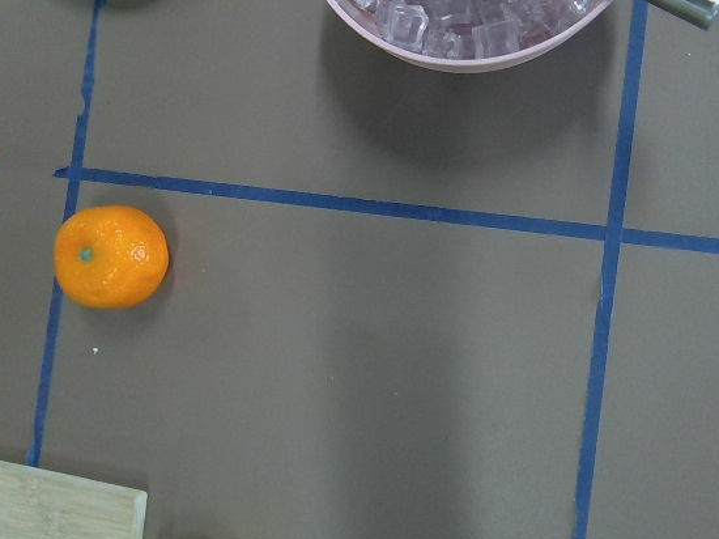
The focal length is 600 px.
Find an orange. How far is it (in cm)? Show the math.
Location: (109, 253)
Endpoints: (111, 206), (111, 308)
Apparent size = 308 - 206 = 102 px
True size: about 7.1 cm
Depth = focal length * true size / apparent size = 600 * 7.1 / 102 = 41.8 cm
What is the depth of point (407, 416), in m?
0.421
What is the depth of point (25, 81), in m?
0.480
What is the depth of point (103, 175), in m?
0.466
